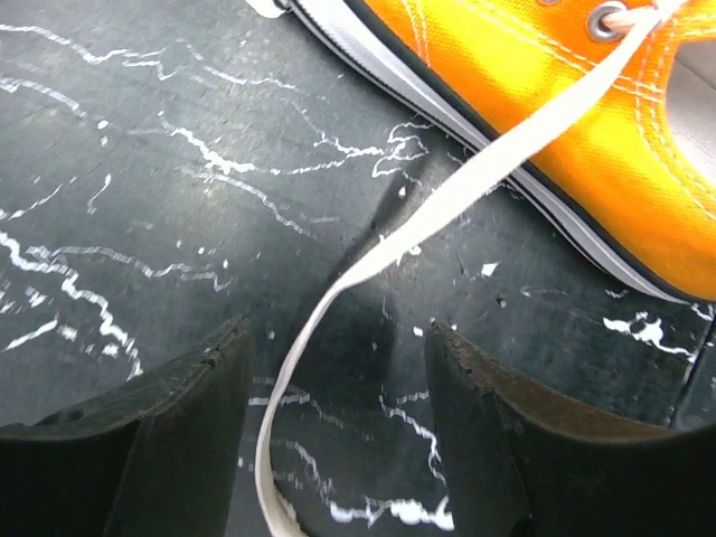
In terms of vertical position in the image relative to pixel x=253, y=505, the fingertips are further up.
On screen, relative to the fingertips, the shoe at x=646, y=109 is higher.
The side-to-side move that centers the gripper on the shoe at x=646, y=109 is 8 cm to the right.
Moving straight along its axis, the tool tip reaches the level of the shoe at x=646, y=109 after 3 cm.
